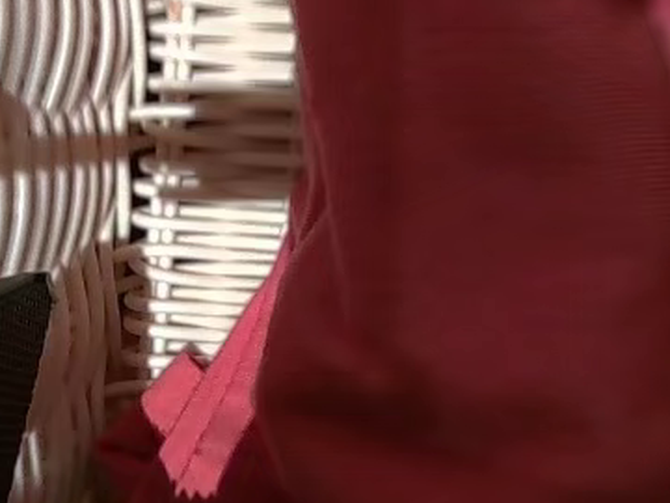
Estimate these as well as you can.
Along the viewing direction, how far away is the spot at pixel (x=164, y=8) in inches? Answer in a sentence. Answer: The spot at pixel (x=164, y=8) appears at a camera distance of 5.1 inches.
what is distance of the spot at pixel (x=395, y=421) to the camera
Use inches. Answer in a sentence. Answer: From the lens, the spot at pixel (x=395, y=421) is about 3.7 inches away.
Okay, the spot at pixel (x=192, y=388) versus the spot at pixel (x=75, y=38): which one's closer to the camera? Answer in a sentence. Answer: When the spot at pixel (x=192, y=388) and the spot at pixel (x=75, y=38) are compared by distance to the camera, the closer is the spot at pixel (x=75, y=38).
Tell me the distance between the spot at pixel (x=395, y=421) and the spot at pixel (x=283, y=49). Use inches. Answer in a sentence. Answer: The spot at pixel (x=395, y=421) and the spot at pixel (x=283, y=49) are 2.9 inches apart.
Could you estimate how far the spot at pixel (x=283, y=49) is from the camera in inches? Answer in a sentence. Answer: The distance between the lens and the spot at pixel (x=283, y=49) is 5.3 inches.
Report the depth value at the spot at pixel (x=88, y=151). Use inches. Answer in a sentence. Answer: From the lens, the spot at pixel (x=88, y=151) is about 4.8 inches away.
